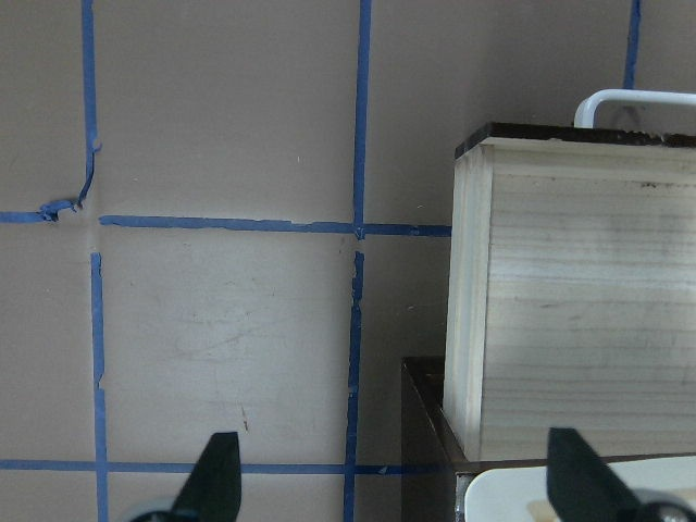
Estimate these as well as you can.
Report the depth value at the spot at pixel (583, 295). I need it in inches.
about 14.4 in

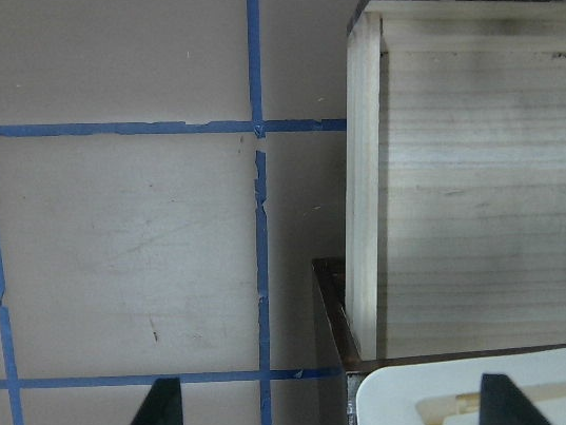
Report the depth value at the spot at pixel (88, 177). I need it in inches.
about 17.1 in

